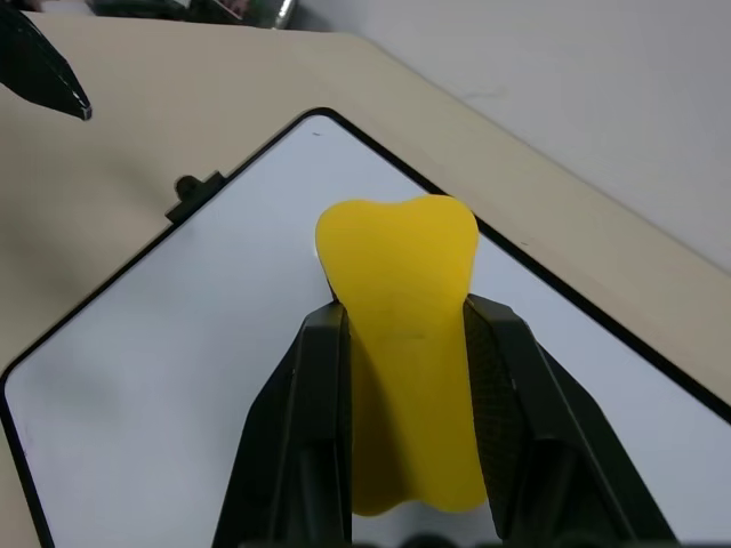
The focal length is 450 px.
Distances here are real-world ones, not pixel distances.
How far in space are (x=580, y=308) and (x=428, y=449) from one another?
85 mm

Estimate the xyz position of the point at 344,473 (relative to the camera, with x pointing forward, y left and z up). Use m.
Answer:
(0.066, 0.002, -0.029)

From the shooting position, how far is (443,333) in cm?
9.8

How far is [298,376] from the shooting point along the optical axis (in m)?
0.070

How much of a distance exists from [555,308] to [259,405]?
113mm

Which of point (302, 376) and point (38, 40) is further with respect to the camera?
point (38, 40)

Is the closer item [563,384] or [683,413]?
[563,384]

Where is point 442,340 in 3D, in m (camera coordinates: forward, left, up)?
(0.098, -0.018, -0.015)

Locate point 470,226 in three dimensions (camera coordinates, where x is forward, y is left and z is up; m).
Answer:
(0.102, -0.025, 0.011)

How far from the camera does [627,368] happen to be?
13.8 centimetres

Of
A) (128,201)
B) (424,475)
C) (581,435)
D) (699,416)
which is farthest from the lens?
(128,201)

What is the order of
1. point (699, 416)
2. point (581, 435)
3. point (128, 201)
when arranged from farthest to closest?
1. point (128, 201)
2. point (699, 416)
3. point (581, 435)

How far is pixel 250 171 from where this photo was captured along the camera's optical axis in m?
0.208

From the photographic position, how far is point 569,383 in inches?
2.74

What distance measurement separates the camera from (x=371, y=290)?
100 millimetres

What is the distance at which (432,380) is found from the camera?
0.097 m

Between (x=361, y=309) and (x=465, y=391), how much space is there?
0.093 feet

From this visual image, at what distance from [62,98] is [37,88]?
0.010 metres

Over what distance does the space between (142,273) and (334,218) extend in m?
0.137

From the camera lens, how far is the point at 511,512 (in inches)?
2.75

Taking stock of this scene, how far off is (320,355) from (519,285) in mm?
99

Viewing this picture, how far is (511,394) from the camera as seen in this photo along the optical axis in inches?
2.66

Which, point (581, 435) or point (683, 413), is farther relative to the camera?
point (683, 413)
